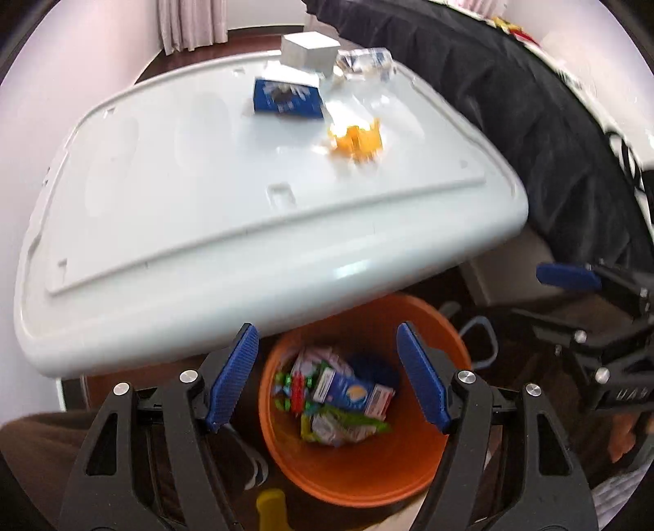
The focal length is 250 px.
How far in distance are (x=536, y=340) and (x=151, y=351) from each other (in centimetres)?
40.2

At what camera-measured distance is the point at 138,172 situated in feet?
0.60

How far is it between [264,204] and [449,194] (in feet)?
0.58

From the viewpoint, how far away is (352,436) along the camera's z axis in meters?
0.32

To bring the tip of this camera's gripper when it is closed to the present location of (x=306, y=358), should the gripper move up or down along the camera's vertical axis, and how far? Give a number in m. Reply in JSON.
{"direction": "down", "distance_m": 0.104}

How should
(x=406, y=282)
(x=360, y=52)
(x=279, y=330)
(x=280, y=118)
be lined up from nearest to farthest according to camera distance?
(x=279, y=330)
(x=406, y=282)
(x=280, y=118)
(x=360, y=52)

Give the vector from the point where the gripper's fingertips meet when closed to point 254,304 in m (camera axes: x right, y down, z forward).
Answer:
(-0.046, -0.011, 0.017)

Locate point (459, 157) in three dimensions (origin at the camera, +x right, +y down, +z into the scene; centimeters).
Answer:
(16.0, -13.6, 26.1)

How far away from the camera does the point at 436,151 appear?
254 mm

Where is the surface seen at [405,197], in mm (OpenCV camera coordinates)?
(67, -61, 210)

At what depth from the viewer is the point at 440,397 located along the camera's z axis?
0.07 m

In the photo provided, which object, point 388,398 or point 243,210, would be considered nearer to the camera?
point 243,210

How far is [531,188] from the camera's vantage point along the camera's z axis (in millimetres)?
255

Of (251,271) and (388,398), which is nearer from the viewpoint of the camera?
(251,271)

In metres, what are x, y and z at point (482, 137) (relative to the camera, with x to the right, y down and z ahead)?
(0.231, -0.196, 0.294)

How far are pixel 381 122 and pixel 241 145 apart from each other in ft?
0.54

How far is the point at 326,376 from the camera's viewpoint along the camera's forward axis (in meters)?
0.34

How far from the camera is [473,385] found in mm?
66

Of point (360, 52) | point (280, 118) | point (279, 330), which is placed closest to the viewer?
point (279, 330)

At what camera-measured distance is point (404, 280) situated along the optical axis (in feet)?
0.58

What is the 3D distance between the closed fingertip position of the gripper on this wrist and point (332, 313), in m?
0.04

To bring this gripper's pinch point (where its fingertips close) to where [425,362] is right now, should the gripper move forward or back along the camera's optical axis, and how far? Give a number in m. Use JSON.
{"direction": "back", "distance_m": 0.048}

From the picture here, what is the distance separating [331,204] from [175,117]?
232 millimetres

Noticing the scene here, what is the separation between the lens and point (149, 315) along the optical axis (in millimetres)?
132

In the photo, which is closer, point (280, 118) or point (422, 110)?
point (280, 118)

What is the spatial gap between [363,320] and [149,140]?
1.140 ft
